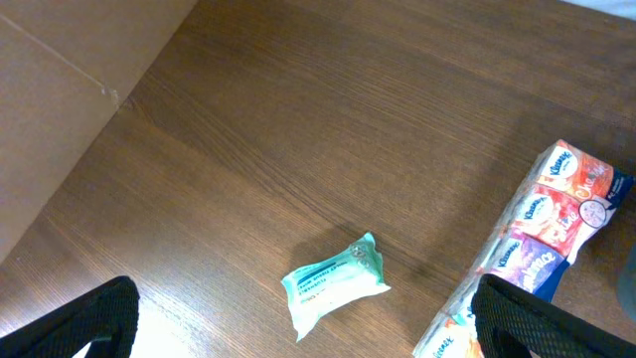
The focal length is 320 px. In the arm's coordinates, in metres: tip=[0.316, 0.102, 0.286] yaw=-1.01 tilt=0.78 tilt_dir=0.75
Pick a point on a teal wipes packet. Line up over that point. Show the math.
Teal wipes packet: at (330, 282)
Going straight down, the gripper lands at: (360, 286)
Gap right in the image ≈ -0.031 m
Gap up in the image ≈ 0.003 m
Image right, in the arm's axes = (cos(yaw), sin(yaw)) = (cos(-1.01), sin(-1.01)) = (0.532, -0.847)
Image up, in the arm's axes = (-sin(yaw), cos(yaw)) = (0.847, 0.532)
Move = gap right × image right + gap up × image up = -0.031 × (0.532, -0.847) + 0.003 × (0.847, 0.532) = (-0.014, 0.028) m
Target = tip + move = (0.316, 0.102) + (-0.014, 0.028) = (0.302, 0.130) m
Length of the move = √((-0.014)² + 0.028²) = 0.031 m
Already lined up (within 0.02 m)? 0.031 ≥ 0.02, so no
